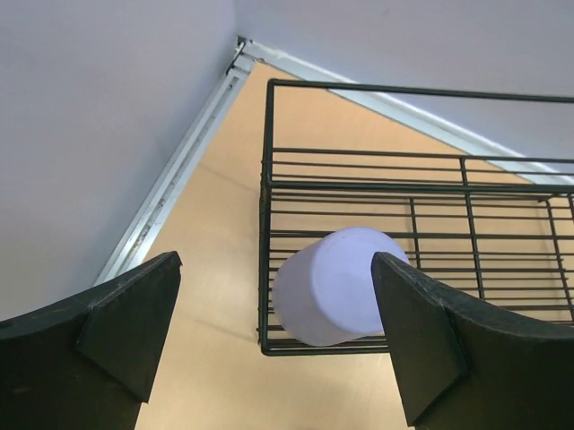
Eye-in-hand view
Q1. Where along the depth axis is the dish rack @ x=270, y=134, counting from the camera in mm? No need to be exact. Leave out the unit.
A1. 241

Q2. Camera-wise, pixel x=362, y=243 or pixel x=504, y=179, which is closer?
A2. pixel x=362, y=243

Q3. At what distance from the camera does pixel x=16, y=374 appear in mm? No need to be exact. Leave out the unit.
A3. 62

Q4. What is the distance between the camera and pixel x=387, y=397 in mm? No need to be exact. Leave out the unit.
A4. 427

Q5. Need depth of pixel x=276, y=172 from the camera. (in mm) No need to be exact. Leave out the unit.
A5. 499

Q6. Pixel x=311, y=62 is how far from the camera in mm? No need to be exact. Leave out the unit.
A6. 567

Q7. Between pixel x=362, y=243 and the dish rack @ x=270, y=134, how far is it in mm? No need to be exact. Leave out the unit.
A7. 99

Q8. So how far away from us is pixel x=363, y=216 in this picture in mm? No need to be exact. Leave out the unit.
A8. 493

